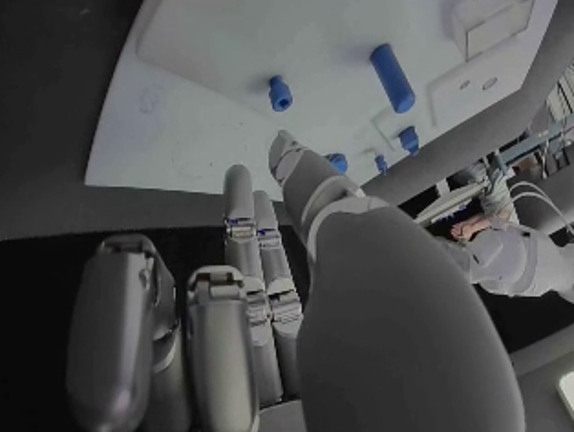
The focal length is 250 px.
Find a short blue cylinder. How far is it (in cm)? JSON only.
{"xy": [393, 79], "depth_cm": 13.9}
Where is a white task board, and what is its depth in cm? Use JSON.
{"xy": [192, 99], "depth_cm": 13.5}
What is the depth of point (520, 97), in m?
0.334
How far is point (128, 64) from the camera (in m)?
0.093
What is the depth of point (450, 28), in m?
0.152
